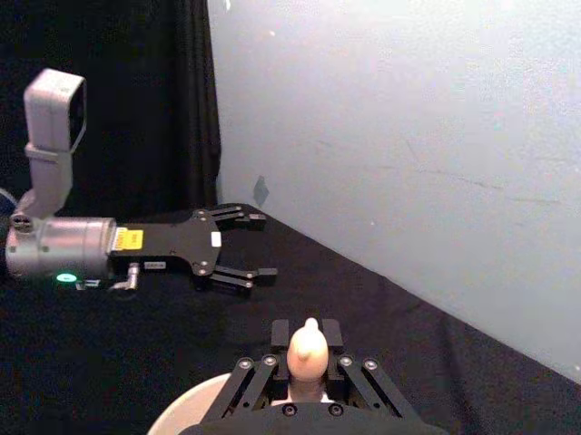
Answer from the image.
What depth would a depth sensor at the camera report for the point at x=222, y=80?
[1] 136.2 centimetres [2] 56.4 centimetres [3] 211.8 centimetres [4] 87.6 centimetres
4
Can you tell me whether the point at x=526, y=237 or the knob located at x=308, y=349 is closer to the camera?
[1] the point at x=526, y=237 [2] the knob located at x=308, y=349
2
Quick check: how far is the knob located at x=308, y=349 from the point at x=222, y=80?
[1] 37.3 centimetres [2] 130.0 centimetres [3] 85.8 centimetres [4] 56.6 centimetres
3
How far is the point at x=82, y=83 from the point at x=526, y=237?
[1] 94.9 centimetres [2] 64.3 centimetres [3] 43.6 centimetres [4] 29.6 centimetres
3
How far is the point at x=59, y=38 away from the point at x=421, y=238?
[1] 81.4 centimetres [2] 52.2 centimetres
1
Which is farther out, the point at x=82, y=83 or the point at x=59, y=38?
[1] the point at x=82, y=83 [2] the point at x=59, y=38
2
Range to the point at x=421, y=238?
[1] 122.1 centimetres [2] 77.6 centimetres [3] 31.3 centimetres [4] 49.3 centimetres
4
